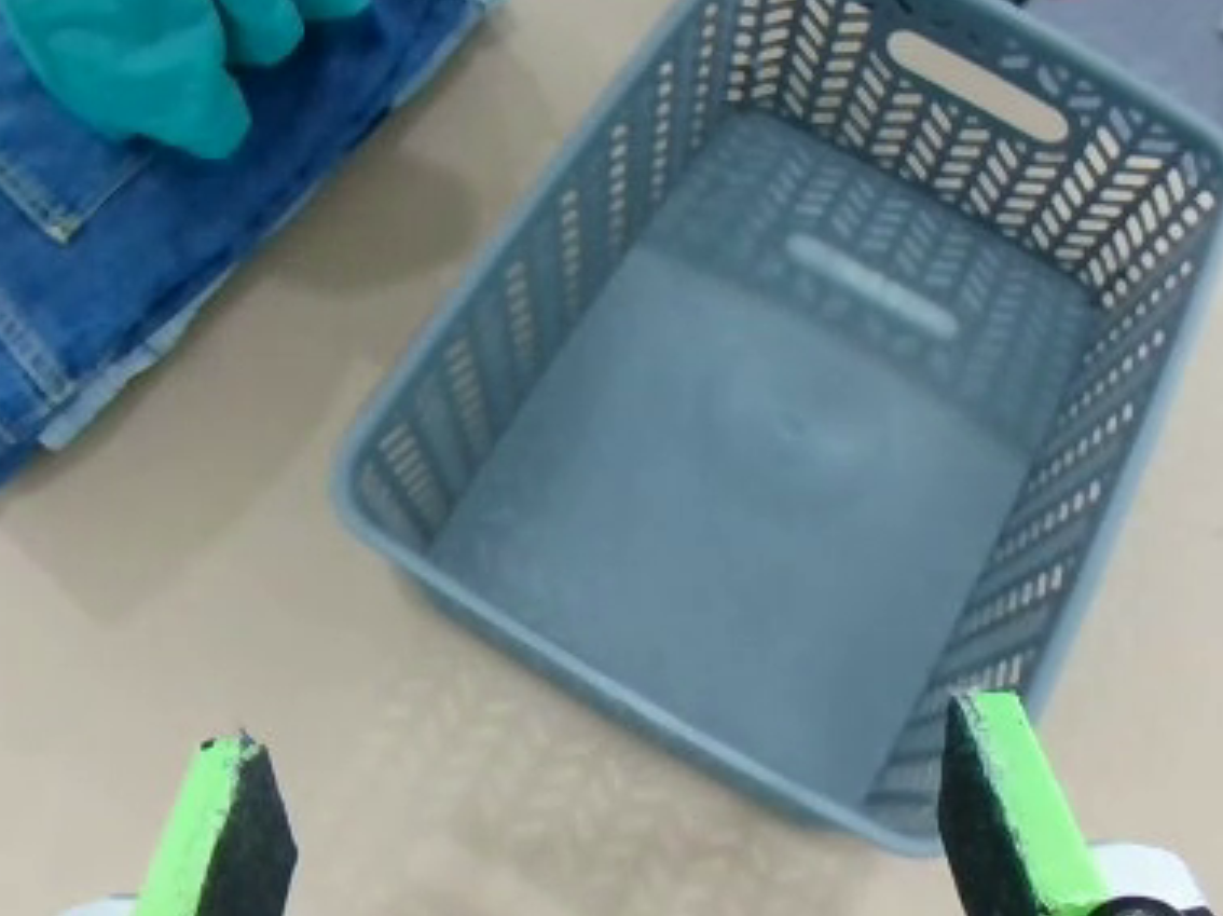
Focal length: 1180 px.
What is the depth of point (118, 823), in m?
0.416
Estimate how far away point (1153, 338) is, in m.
0.417
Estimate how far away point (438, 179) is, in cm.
52.7
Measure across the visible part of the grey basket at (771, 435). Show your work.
Actual size ~ 22.2 cm
Edge pixels: (533, 193), (1111, 539)
Apparent size = sqrt((1111 - 533)**2 + (539 - 193)**2) = 674 px
